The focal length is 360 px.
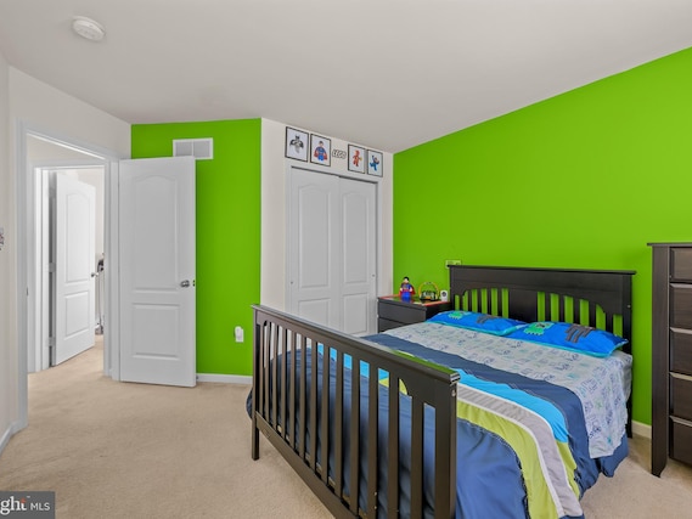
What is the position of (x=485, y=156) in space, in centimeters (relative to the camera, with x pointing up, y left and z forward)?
(96, -130, 326)

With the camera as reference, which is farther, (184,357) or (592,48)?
(184,357)

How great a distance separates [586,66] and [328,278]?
2.87 metres

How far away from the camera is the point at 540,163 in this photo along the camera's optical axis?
2.84 m

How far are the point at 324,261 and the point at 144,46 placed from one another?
239cm

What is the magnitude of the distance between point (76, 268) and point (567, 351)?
499 centimetres

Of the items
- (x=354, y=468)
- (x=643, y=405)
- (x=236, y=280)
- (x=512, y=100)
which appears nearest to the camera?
(x=354, y=468)

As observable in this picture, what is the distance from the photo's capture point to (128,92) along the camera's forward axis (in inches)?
111

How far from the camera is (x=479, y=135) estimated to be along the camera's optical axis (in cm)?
331

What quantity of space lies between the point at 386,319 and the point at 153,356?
7.50 feet

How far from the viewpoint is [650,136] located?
2.26 meters

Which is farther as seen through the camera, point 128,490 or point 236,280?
point 236,280

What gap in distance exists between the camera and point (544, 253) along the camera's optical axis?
2.82 metres

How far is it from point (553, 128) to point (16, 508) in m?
3.98

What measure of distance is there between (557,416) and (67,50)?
3315mm

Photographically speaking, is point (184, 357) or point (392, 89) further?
point (184, 357)

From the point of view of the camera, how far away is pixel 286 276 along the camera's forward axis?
362 cm

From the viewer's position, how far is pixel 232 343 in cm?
339

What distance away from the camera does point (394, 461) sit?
109 cm

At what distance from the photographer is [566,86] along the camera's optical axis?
2590 mm

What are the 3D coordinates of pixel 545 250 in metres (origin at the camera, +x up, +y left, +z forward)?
(0.07, -1.61, 2.82)

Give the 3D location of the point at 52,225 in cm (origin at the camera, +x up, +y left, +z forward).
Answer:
(37, 314, 396)

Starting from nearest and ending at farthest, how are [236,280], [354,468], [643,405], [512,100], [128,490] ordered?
[354,468] < [128,490] < [643,405] < [512,100] < [236,280]
